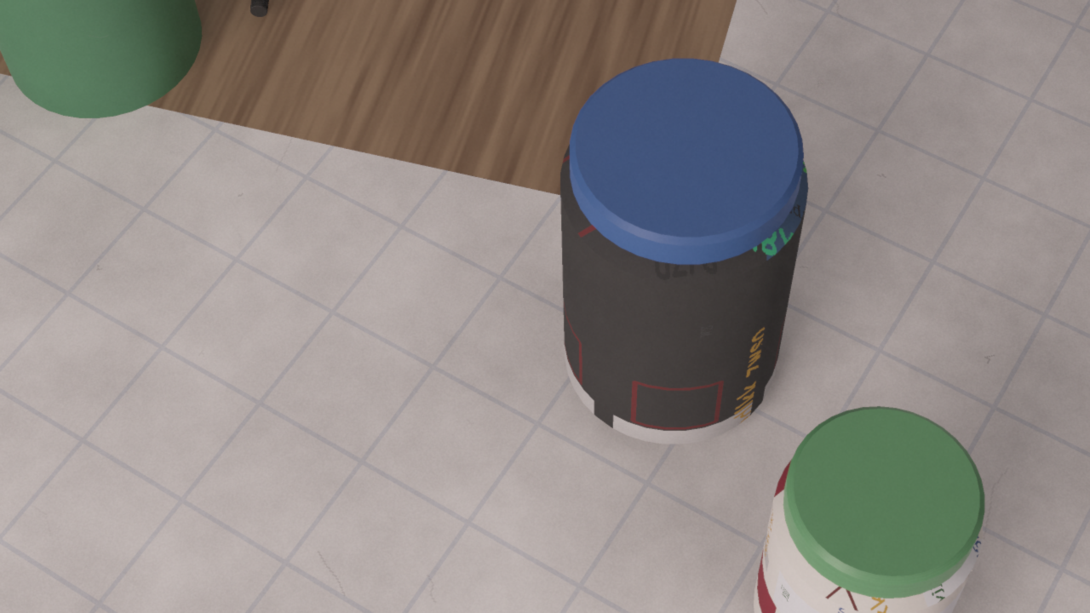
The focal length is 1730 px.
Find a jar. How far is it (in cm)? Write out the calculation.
Pixel: (679, 247)
Edge pixels: (562, 251), (797, 251)
Size in the image = 797 - 562 = 235 px
Physical size ~ 8.1 cm
Depth = focal length * physical size / size in the image = 1730 * 8.1 / 235 = 59.6 cm
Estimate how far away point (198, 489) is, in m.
0.668
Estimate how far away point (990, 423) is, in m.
0.675
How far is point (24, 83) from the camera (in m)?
0.760
